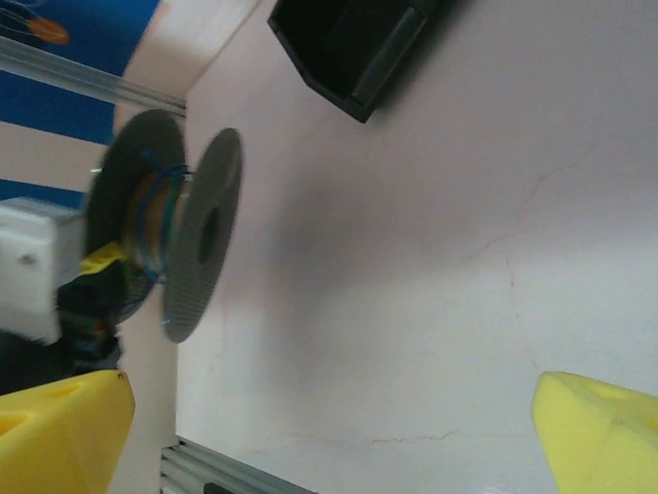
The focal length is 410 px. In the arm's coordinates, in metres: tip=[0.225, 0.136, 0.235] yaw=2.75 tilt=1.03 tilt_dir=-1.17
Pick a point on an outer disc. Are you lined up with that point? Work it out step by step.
Outer disc: pixel (199, 242)
Going straight down, the gripper lands at: (621, 349)
Gap right in the image ≈ -0.247 m
Gap up in the image ≈ 0.080 m
Image right, in the arm's axes = (cos(yaw), sin(yaw)) = (cos(2.75), sin(2.75)) = (-0.924, 0.382)
Image up, in the arm's axes = (-sin(yaw), cos(yaw)) = (-0.382, -0.924)
Move = gap right · image right + gap up · image up = -0.247 · (-0.924, 0.382) + 0.080 · (-0.382, -0.924) = (0.198, -0.168) m
Target = tip + move = (0.225, 0.136) + (0.198, -0.168) = (0.423, -0.032) m
Distance to move = √(0.198² + (-0.168)²) = 0.260 m
Lined up (within 0.02 m)? 0.260 ≥ 0.02, so no
